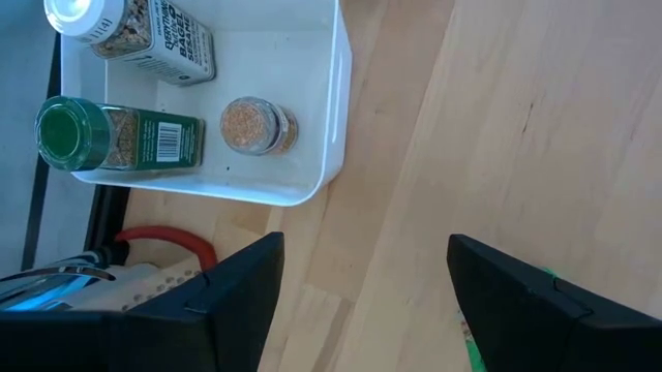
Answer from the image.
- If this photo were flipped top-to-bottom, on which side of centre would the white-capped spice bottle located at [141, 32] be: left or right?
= left
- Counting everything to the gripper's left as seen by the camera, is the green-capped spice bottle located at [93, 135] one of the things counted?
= yes
